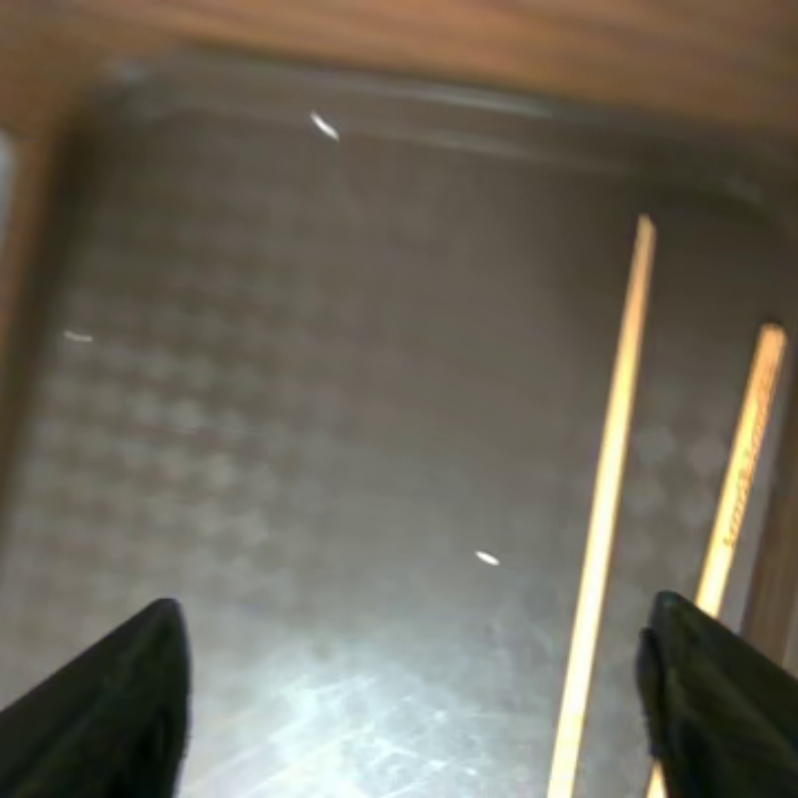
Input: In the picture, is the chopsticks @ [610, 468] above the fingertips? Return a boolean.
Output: true
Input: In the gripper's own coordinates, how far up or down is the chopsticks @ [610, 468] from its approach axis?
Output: 53 mm down
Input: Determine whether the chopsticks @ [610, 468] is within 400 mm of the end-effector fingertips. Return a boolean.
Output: true
